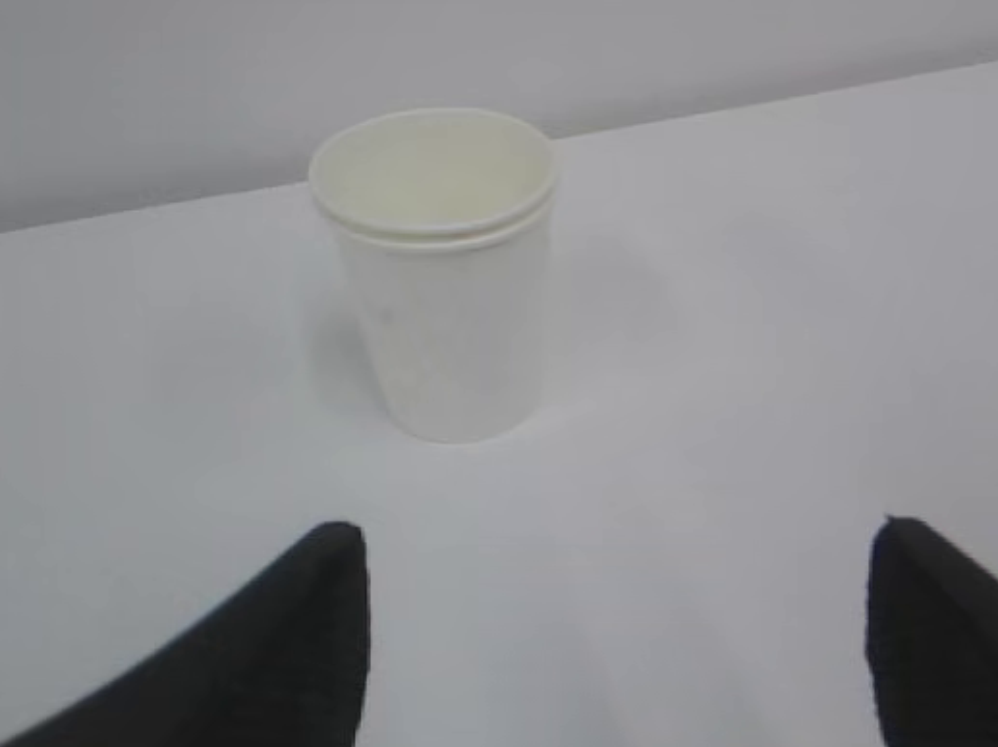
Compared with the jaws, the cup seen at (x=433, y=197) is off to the left.
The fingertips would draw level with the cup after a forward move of 20 centimeters.
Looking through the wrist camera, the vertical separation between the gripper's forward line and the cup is 1 centimeter up.
